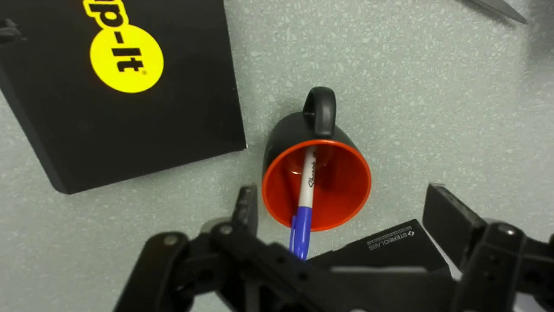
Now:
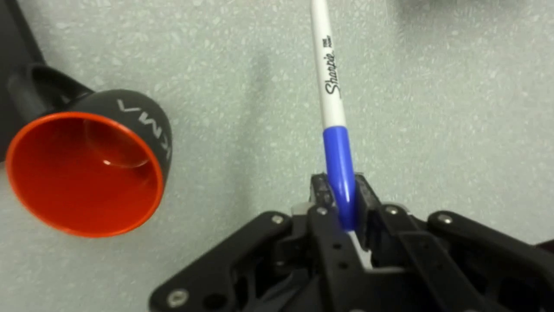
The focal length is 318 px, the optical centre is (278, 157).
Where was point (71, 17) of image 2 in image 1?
[263, 47]
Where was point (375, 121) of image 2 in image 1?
[487, 142]
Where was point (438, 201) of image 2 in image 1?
[525, 213]
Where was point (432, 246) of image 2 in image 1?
on the gripper
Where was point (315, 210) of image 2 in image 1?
on the gripper
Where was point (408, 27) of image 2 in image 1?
[534, 67]
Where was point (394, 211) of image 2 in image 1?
on the gripper
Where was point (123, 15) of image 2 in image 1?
[304, 47]
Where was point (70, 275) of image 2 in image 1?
hidden
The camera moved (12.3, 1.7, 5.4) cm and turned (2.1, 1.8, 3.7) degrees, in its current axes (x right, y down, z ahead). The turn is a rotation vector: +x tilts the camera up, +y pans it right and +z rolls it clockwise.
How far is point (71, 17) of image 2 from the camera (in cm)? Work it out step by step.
Same point in image 1: (263, 47)
Lens distortion: small
With the camera's turn undone = (263, 47) rotated by (-2.1, -1.8, -3.7) degrees = (247, 61)
Disparity in x = 247 − 71 = 176 px
Pixels from centre = 247 − 278 = -31 px
Depth = (focal length × move right − pixels from centre × move ahead) / disparity = (318 × 12.3 − (-31) × 5.4) / 176 = (3911.4 − (-167.4)) / 176 = 4078.8 / 176 = 23.2 cm
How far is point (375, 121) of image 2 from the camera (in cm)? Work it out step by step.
Same point in image 1: (487, 142)
Lens distortion: small
With the camera's turn undone = (487, 142) rotated by (-2.1, -1.8, -3.7) degrees = (472, 141)
Disparity in x = 472 − 375 = 97 px
Pixels from centre = 472 − 278 = 194 px
Depth = (focal length × move right − pixels from centre × move ahead) / disparity = (318 × 12.3 − 194 × 5.4) / 97 = (3911.4 − 1047.6) / 97 = 2863.8 / 97 = 29.5 cm
